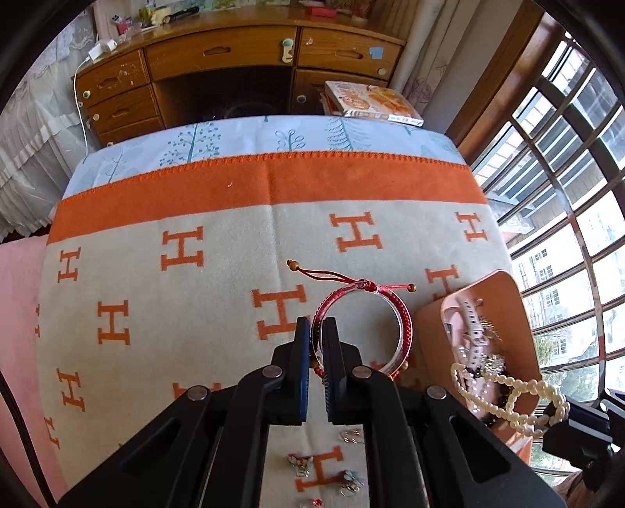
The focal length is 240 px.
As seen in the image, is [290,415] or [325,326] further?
[325,326]

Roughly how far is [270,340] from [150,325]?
0.369 feet

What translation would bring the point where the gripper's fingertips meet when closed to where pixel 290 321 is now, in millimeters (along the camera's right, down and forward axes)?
(-17, 13, 67)

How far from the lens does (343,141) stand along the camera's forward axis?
290 mm

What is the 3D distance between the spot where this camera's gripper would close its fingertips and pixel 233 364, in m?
0.092

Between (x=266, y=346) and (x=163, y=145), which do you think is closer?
(x=266, y=346)

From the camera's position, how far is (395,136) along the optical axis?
312 mm

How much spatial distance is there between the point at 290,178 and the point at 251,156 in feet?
0.186

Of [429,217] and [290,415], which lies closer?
[290,415]

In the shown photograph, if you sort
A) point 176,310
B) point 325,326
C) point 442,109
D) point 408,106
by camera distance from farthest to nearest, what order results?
point 442,109
point 408,106
point 176,310
point 325,326

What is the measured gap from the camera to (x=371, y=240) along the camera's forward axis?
23.6 cm

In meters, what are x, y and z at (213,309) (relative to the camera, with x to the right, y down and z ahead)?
(-0.083, 0.038, 0.192)

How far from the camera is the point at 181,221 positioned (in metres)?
0.217

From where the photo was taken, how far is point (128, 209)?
213 mm

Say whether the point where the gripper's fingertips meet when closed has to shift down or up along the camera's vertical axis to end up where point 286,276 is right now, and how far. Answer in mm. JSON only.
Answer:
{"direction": "up", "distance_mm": 25}

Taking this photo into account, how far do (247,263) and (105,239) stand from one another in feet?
0.584

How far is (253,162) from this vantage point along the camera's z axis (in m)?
0.253

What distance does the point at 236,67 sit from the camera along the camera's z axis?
0.573 m

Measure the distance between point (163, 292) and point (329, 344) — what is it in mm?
168

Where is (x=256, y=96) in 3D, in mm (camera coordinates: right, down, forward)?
(-207, -635, 726)

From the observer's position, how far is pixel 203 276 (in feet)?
0.659

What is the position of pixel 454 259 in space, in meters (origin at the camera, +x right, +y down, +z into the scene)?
(0.167, -0.007, 0.243)

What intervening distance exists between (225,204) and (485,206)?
1.176 feet

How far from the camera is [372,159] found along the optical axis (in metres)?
0.279

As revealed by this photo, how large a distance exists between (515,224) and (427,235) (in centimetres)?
160.1

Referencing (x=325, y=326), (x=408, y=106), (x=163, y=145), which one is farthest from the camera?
(x=408, y=106)

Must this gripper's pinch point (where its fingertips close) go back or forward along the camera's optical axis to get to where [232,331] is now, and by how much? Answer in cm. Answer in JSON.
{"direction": "forward", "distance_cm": 5.7}
